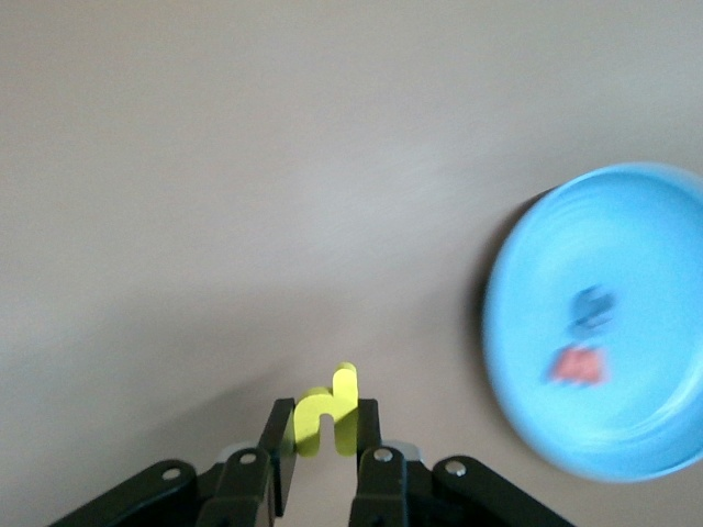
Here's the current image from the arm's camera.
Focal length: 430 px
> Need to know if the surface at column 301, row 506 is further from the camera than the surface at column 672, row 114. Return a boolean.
False
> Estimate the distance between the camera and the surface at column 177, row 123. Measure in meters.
0.247 meters.
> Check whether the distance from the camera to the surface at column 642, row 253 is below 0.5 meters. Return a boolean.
True
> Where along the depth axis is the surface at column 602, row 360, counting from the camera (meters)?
0.284 meters.
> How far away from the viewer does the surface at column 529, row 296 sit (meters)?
0.277 meters.
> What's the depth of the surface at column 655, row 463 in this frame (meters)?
0.272 meters.
